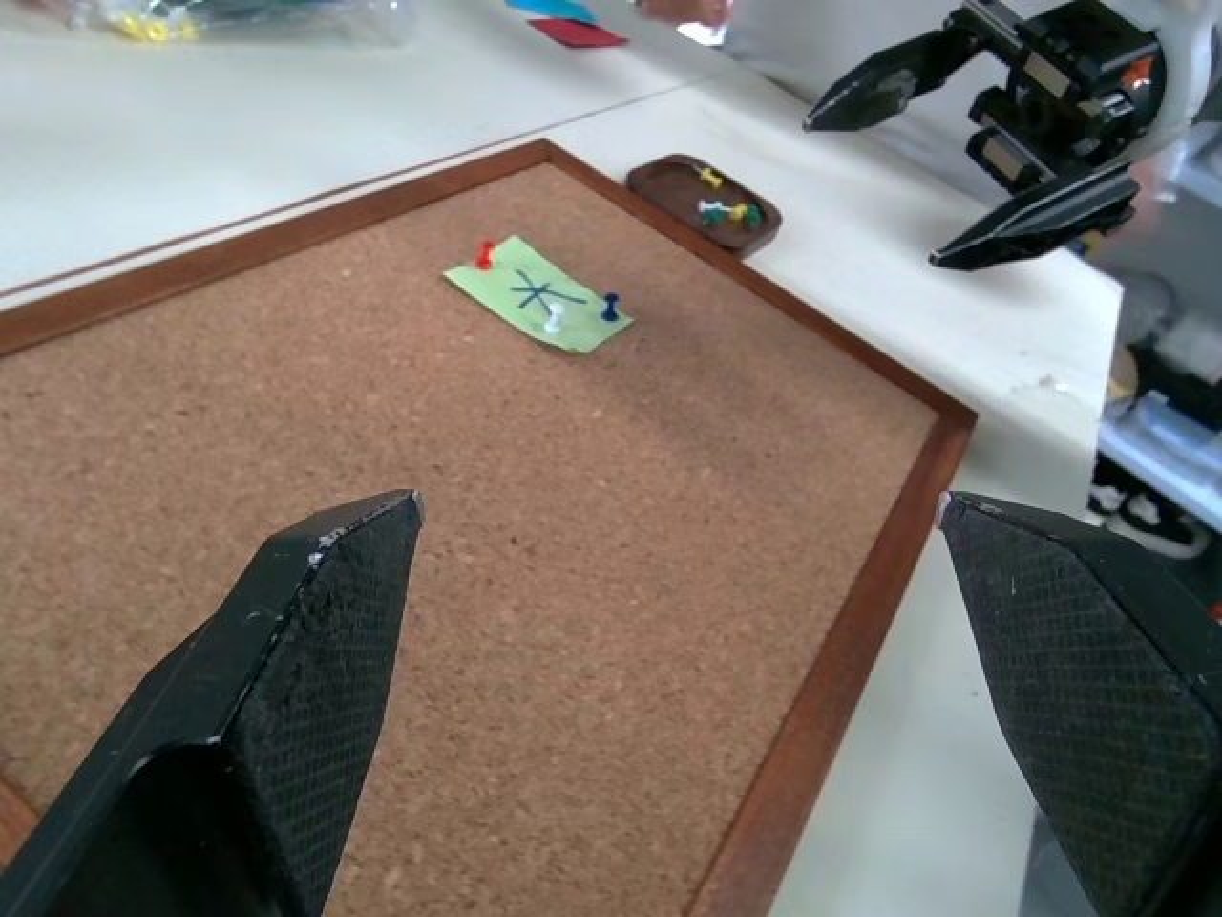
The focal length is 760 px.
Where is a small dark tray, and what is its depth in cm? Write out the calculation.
Pixel: (650, 186)
Edges: (648, 165), (770, 240)
Size in the image = √((770 − 648)² + (240 − 165)²) = 143 px
Actual size ≈ 9.1 cm
Depth = focal length × actual size ÷ size in the image = 760 × 9.1 ÷ 143 = 48.4 cm
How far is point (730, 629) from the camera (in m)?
0.248
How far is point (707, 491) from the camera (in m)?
0.287
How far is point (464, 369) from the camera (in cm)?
29.0
